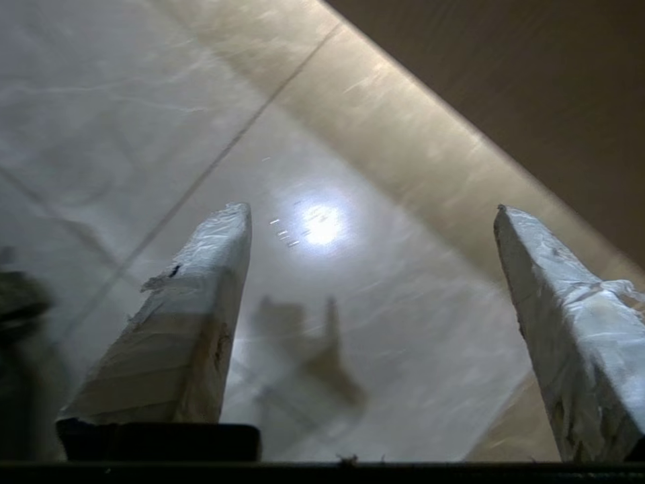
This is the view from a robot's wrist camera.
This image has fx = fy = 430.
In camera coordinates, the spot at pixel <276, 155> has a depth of 63.8 centimetres.
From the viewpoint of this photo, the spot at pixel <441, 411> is 62.3 centimetres away.
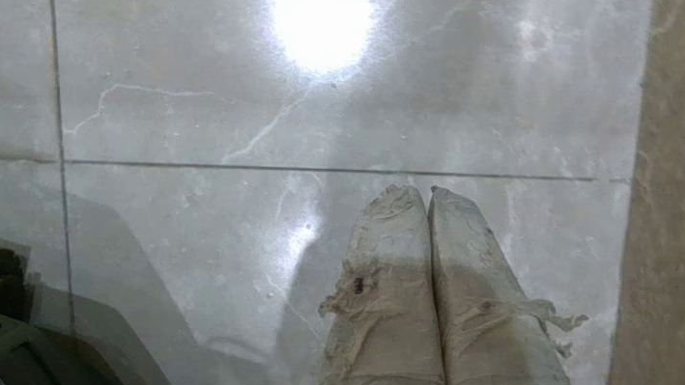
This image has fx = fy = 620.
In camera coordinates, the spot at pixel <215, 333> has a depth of 63.7 centimetres.
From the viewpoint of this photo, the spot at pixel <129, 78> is 60.8 centimetres away.
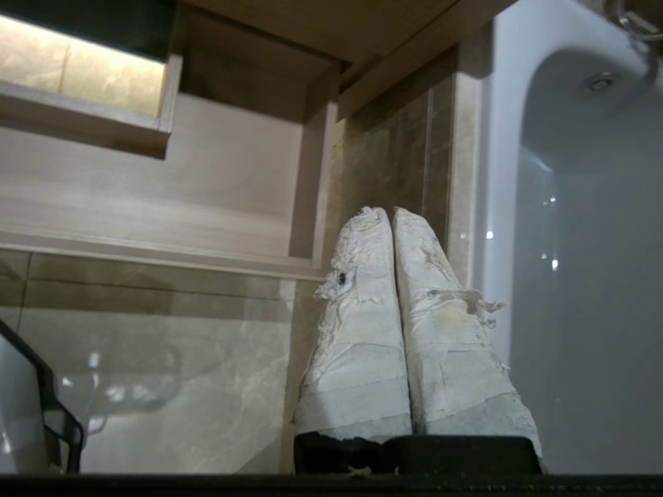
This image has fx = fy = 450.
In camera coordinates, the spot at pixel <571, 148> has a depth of 116.8 centimetres.
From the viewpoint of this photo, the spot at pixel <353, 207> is 91.5 centimetres away.
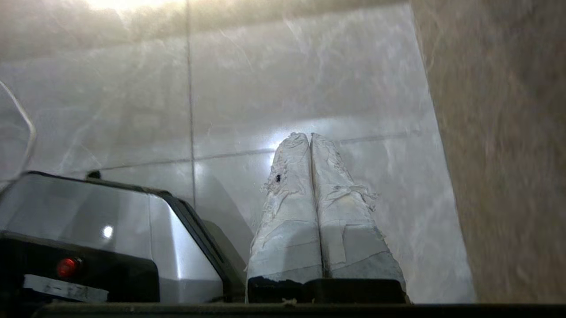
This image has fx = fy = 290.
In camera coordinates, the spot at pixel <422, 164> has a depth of 61.4 centimetres.
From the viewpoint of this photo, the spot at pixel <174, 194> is 64.4 centimetres away.
